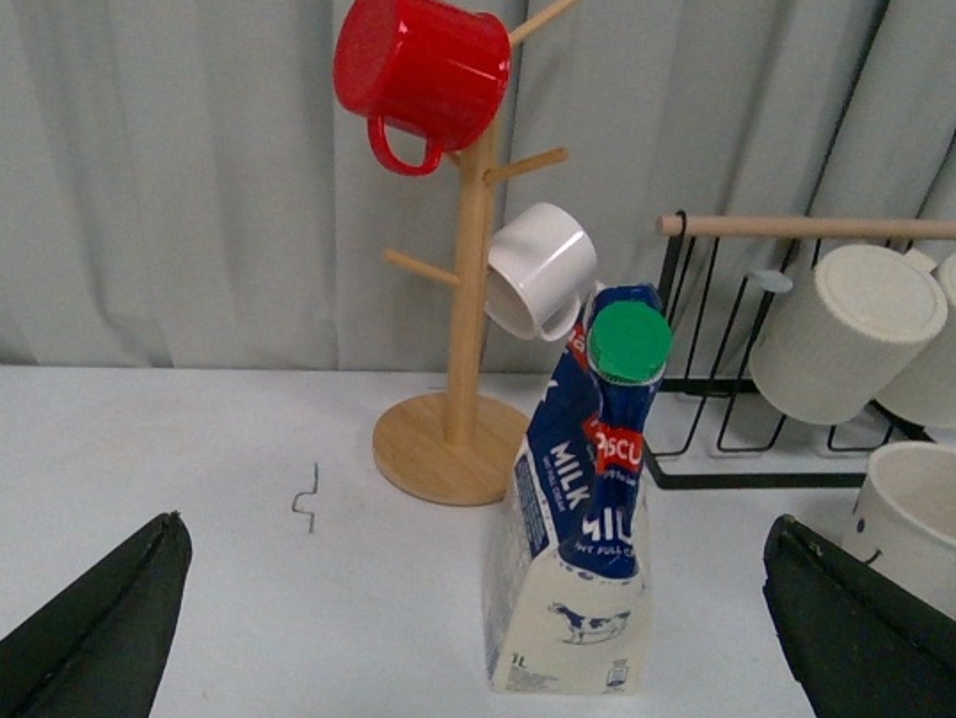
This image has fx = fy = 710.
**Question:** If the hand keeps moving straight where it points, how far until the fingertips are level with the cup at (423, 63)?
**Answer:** I'd say 29.8cm.

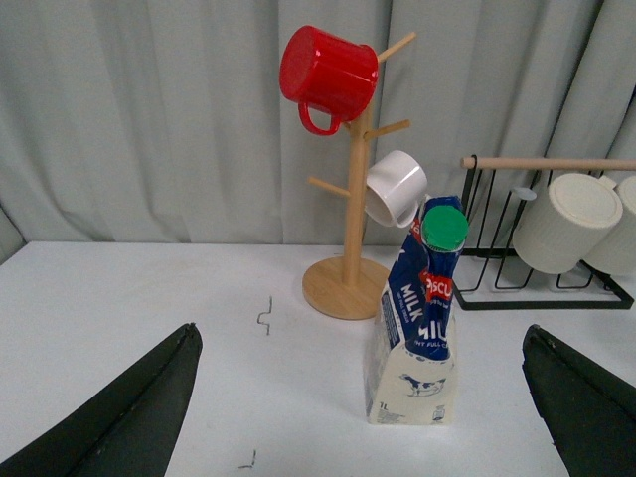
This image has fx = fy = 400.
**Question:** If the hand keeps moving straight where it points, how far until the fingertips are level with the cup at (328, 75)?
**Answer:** I'd say 29.8cm.

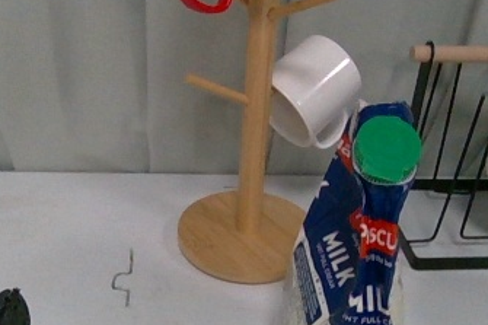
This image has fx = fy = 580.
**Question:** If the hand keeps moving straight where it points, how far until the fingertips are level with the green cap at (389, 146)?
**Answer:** I'd say 16.1cm.

